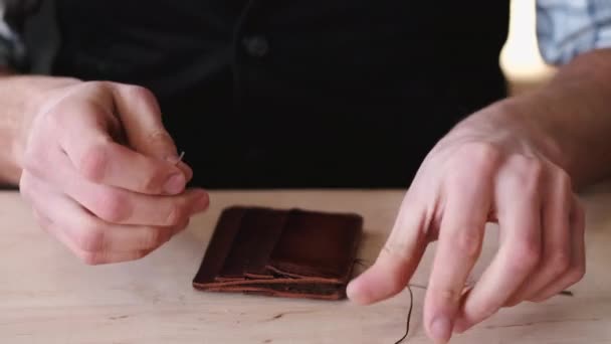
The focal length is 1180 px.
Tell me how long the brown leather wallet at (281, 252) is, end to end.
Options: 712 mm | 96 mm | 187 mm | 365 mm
96 mm
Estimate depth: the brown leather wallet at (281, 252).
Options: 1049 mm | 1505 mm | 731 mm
731 mm
